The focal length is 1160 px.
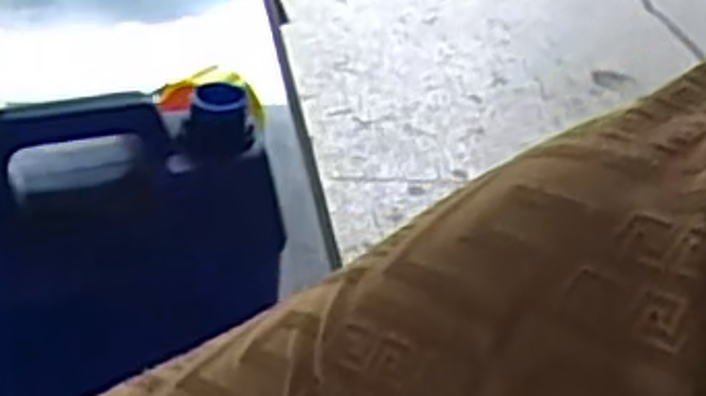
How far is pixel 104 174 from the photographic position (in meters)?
0.655

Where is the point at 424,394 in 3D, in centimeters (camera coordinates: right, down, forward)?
(1.4, 4.0, 24.1)

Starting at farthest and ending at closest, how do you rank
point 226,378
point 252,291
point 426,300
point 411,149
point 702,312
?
point 411,149, point 252,291, point 226,378, point 426,300, point 702,312

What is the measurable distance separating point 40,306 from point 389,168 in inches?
83.52

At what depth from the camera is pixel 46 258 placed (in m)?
0.646

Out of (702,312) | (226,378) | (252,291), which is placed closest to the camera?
(702,312)

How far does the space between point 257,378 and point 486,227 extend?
0.067 metres

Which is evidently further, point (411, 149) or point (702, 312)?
point (411, 149)

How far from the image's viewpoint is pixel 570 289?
0.748 ft

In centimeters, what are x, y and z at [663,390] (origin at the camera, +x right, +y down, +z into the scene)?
(5.5, 3.5, 21.3)

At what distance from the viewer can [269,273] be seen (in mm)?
704

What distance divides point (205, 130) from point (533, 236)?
44.2 centimetres

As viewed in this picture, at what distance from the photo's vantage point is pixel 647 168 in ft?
0.779

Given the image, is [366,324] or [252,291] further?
[252,291]

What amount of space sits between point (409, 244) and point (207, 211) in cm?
42.3

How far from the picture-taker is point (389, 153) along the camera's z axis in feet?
9.187

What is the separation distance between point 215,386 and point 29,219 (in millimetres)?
390

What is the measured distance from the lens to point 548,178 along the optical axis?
0.815 ft

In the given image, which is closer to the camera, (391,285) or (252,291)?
(391,285)

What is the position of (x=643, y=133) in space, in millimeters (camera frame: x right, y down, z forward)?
(60, -14, 246)

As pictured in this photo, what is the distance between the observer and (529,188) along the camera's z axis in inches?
9.77

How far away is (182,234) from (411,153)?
2155mm

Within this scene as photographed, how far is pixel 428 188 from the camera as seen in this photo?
2735mm
